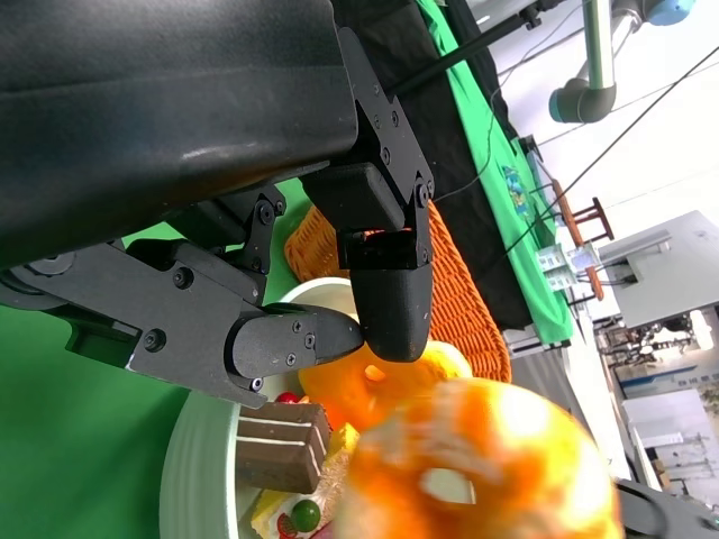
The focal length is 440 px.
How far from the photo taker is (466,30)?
1075 millimetres

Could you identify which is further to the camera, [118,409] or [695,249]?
[695,249]

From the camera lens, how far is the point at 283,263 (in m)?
0.374

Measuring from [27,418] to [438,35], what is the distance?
906 millimetres

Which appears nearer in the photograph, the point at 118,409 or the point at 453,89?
the point at 118,409

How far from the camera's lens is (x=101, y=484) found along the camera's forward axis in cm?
19.7

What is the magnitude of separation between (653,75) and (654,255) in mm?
733

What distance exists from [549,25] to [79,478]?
1.832 m

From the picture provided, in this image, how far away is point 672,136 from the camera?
69.28 inches

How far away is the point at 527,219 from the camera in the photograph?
40.29 inches

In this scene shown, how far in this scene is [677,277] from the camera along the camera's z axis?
1.246 meters

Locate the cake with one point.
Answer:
[282,450]

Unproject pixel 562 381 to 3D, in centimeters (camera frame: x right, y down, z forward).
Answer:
(48.2, 27.5, 108.7)

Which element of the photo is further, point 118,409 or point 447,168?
point 447,168

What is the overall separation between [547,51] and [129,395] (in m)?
1.806

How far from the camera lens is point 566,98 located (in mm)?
1311

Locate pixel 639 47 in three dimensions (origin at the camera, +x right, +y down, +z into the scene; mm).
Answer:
(971, -794, 1554)

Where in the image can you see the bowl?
(185, 473)

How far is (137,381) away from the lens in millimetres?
229
